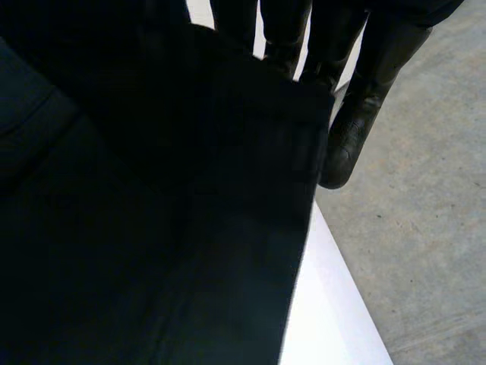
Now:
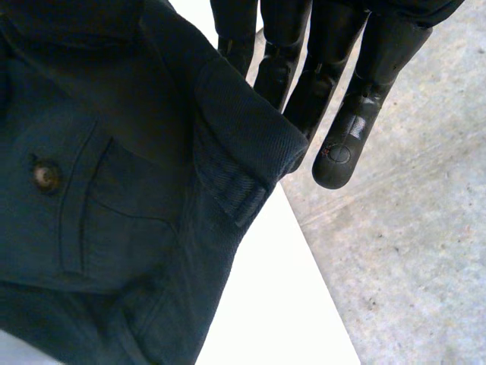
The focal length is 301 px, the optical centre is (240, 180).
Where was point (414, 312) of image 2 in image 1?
out of view
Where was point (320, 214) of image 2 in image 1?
[424, 337]
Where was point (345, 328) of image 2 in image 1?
out of view
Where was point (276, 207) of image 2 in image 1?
[356, 319]
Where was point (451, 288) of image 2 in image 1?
out of view
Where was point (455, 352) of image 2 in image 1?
out of view
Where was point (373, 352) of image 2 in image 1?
out of view
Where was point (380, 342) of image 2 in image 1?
out of view
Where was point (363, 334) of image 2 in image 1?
out of view
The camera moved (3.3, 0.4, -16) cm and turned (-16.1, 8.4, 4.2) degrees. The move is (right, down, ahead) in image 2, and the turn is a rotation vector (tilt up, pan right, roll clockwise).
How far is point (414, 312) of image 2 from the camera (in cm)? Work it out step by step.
Same point in image 1: out of view, so can't triangulate
Depth by eye ≈ 56.2 cm
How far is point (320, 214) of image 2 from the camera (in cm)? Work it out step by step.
Same point in image 1: (424, 337)
Lens distortion: small
Without the rotation = (424, 337) rotated by (16.1, -8.4, -4.2) degrees = (362, 224)
Disparity in x = 362 − 320 = 42 px
Pixels from centre = 362 − 240 = 122 px
Depth = (focal length × move right − pixels from centre × move ahead) ÷ disparity = (301 × 3.3 − 122 × (-16)) ÷ 42 = (993.3 − (-1952)) ÷ 42 = 2945.3 ÷ 42 = 70.1 cm
